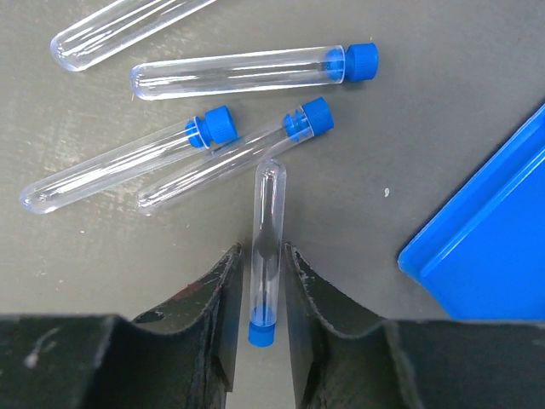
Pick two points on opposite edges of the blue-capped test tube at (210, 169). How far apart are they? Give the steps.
Actual size ≈ 8.7 cm
Opposite edges: (137, 206), (329, 110)
Apparent size = √((329 - 137)² + (206 - 110)²) = 215 px
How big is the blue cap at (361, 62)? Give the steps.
Actual size ≈ 1.1 cm
Opposite edges: (346, 62), (378, 62)
Apparent size = 378 - 346 = 32 px
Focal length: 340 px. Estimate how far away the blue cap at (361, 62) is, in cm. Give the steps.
Depth = focal length · actual size / apparent size = 340 · 1.1 / 32 = 11.7 cm
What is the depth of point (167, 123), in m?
0.13
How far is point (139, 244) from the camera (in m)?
0.15
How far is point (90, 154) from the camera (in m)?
0.13
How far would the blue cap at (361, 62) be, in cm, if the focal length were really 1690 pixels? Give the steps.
Depth = focal length · actual size / apparent size = 1690 · 1.1 / 32 = 58.1 cm
